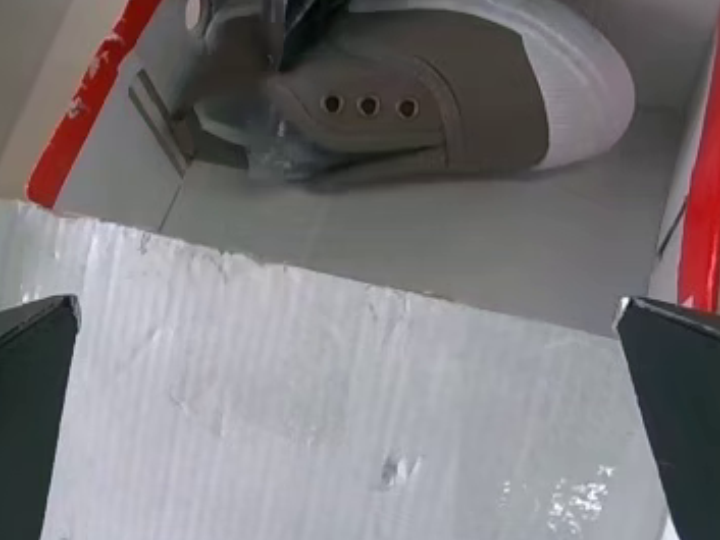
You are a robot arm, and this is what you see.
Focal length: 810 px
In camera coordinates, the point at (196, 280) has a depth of 8.8 in.
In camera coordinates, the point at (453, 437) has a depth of 8.5 in.
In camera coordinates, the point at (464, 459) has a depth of 8.5 in.
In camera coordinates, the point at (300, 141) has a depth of 11.8 in.
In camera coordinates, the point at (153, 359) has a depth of 8.9 in.
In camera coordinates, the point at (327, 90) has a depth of 11.4 in.
